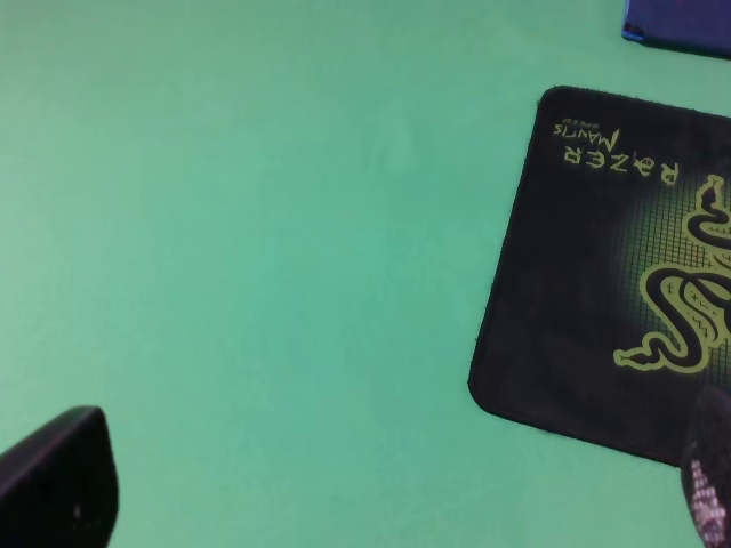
<question>Project the fingertip-to-green snake-shaped logo vector onto the approach axis: how long is it?
[1] 0.51 m
[2] 0.13 m
[3] 0.26 m
[4] 1.00 m</question>
<answer>3</answer>
<question>Does the green snake-shaped logo appear on the right-hand side relative to the gripper?
[1] No
[2] Yes</question>
<answer>2</answer>
